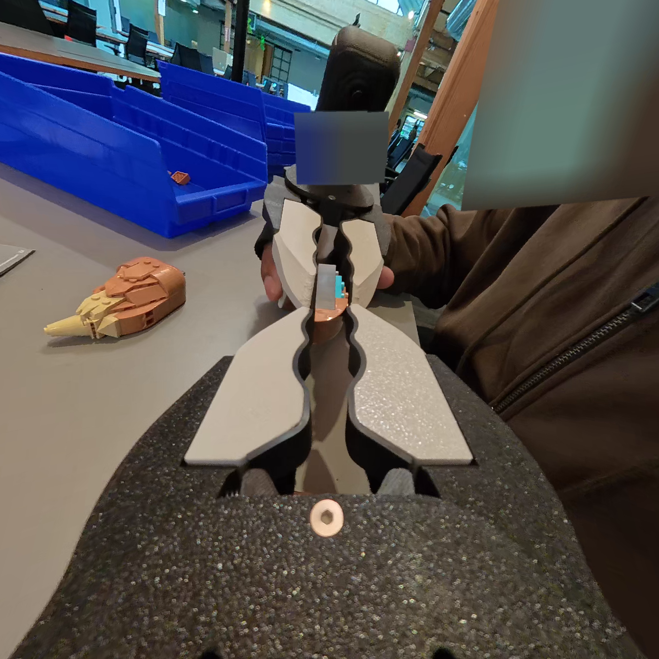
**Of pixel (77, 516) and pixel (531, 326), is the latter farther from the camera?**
yep

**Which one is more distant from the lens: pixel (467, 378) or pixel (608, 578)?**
pixel (467, 378)

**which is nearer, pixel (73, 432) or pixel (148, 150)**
pixel (73, 432)

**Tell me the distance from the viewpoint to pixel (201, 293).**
274 millimeters

